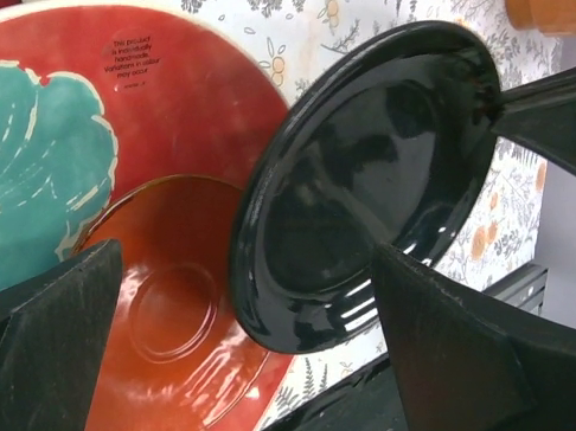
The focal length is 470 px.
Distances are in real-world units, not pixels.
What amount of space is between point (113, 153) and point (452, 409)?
0.460 feet

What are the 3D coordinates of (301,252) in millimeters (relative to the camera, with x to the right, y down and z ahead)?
(5, 16, 199)

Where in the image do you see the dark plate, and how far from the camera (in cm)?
(371, 186), 21.1 cm

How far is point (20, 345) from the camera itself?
0.082m

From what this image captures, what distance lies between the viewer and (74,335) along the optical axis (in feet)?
0.353

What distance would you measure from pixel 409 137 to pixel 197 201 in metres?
0.097

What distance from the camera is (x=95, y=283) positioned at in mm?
123

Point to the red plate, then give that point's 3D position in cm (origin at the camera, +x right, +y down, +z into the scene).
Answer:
(165, 312), at (-5.2, 4.1, 19.5)

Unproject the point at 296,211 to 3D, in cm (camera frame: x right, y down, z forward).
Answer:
(0.3, -0.2, 18.5)

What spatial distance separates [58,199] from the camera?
16.0 cm

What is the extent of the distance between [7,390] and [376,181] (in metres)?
0.166

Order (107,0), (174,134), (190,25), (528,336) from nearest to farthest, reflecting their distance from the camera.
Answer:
(528,336), (107,0), (190,25), (174,134)

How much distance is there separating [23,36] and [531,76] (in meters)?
0.601

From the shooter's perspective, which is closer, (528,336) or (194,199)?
(528,336)

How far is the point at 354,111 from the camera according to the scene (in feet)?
0.586

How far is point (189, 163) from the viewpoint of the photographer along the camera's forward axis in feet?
0.655

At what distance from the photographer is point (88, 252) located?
0.411 ft

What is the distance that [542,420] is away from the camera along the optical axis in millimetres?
67

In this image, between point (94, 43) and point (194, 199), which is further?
point (194, 199)
